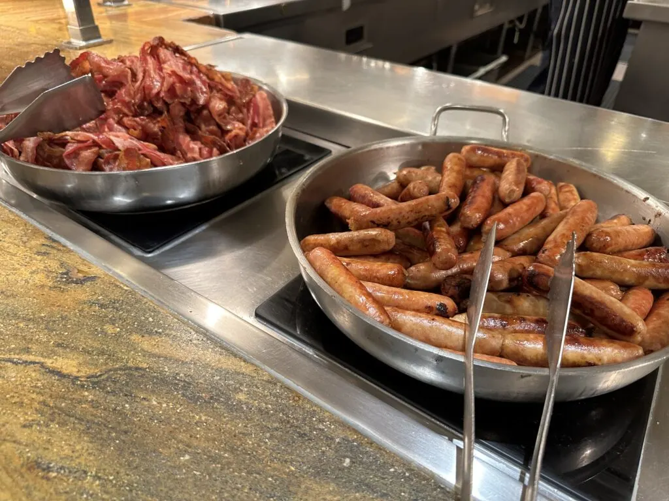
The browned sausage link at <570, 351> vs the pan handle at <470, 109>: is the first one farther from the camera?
No
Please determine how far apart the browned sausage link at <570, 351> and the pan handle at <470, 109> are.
384 mm
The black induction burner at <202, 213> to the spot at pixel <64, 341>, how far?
253 mm
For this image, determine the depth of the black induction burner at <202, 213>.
820 mm
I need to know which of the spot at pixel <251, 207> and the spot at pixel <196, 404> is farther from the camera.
The spot at pixel <251, 207>
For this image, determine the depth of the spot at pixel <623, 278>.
646 mm
